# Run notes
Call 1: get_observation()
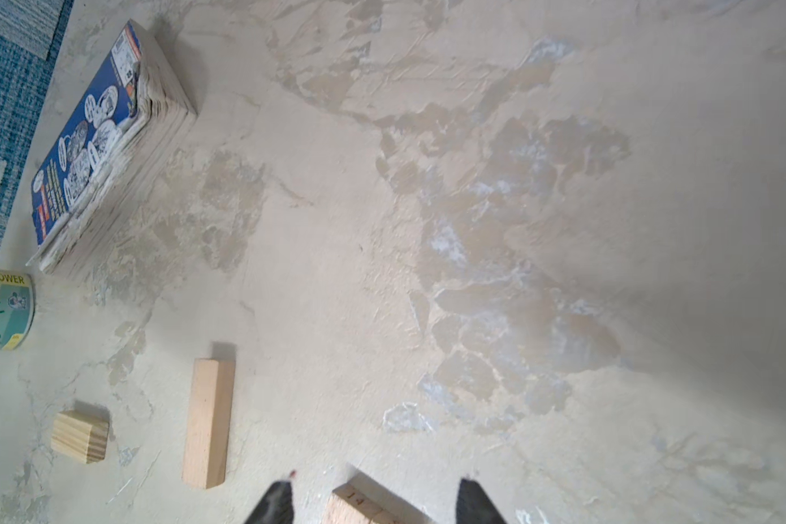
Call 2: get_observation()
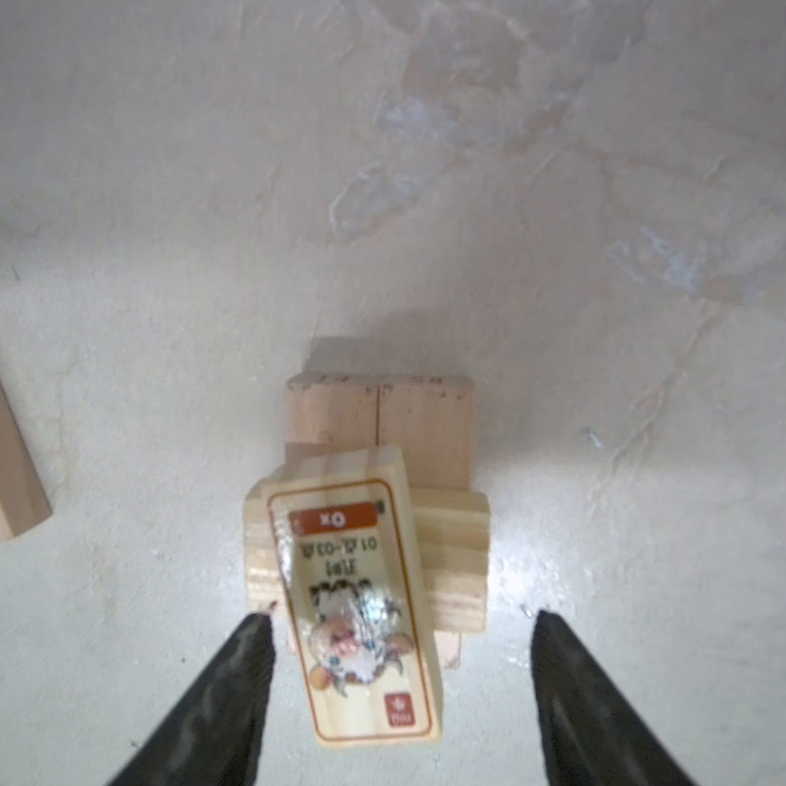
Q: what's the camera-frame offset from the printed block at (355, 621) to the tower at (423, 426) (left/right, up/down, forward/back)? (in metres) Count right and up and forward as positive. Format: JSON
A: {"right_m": 0.015, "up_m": 0.036, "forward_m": 0.021}
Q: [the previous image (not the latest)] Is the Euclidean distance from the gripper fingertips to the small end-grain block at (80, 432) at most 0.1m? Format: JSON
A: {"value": false}
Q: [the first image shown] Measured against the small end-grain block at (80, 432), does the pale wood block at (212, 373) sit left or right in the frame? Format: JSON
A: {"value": "right"}
